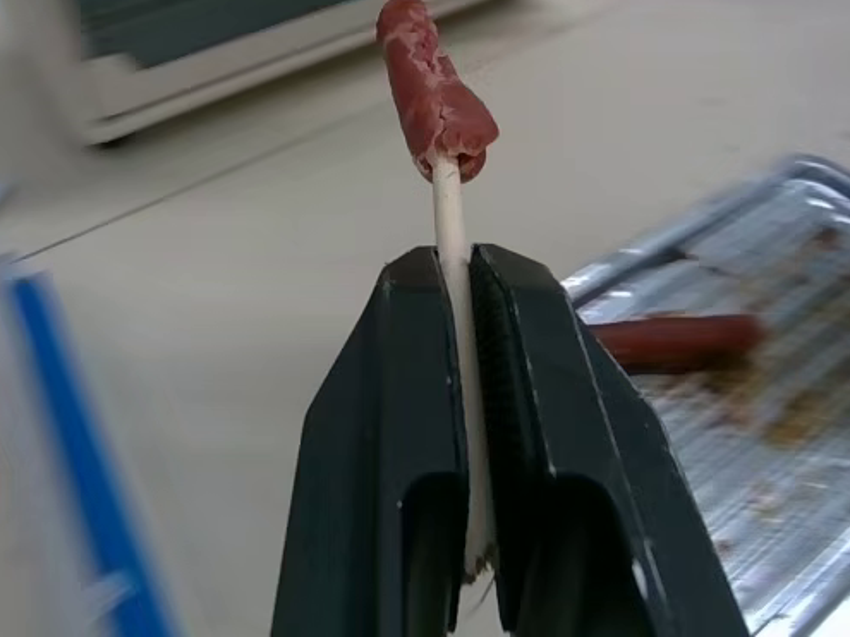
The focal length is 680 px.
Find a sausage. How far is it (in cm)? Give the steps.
Location: (656, 344)
Opposite edges: (675, 316), (678, 371)
Span in pixels = √((678 − 675)² + (371 − 316)²) = 55 px
Real span ≈ 2.0 cm
Distance from the camera = focal length × real span ÷ span in pixels = 680 × 2.0 ÷ 55 = 24.7 cm
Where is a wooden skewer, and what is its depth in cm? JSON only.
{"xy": [454, 249], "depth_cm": 10.0}
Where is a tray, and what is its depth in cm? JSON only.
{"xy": [816, 448], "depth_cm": 21.1}
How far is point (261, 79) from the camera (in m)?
0.36
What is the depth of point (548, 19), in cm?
44.0
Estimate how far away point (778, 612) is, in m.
0.17
